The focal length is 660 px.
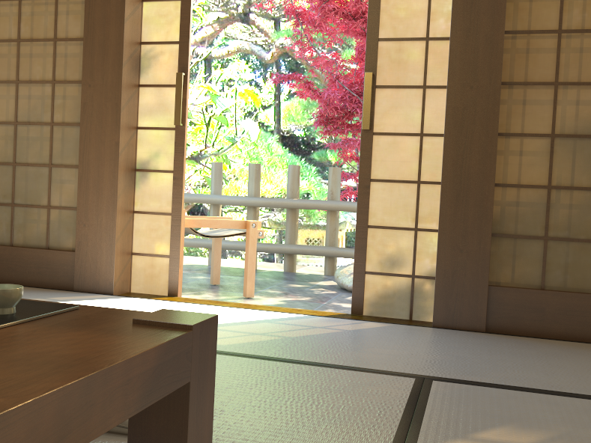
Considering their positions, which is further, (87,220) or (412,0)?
(87,220)

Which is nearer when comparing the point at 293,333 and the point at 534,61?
the point at 293,333

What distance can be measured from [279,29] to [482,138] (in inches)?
279

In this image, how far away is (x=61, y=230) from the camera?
3.97m

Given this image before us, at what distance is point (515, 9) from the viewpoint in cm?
327

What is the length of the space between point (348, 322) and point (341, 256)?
286cm

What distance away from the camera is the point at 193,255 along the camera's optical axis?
982 centimetres

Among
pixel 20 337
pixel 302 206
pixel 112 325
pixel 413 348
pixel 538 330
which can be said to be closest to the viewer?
pixel 20 337

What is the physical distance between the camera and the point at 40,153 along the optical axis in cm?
399

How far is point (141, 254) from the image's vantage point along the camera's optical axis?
12.9 ft

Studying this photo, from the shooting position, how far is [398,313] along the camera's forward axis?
11.7ft

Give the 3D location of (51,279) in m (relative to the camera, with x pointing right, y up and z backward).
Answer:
(-1.45, -0.35, -3.93)

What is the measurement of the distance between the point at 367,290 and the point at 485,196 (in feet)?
2.67

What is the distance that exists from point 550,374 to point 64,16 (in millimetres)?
3267

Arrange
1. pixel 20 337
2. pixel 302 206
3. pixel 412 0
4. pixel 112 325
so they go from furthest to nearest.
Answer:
pixel 302 206 > pixel 412 0 > pixel 112 325 > pixel 20 337

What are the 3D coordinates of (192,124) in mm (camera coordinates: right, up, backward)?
(-1517, 1423, -9741)

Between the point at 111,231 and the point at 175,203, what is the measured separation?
1.30 feet

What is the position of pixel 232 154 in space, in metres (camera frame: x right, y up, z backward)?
(-0.93, 0.99, -9.83)

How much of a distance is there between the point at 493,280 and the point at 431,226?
0.43 m

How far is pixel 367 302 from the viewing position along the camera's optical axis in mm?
3598

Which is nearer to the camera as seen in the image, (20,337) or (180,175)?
(20,337)

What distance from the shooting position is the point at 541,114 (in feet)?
10.6

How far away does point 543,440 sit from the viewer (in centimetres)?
175
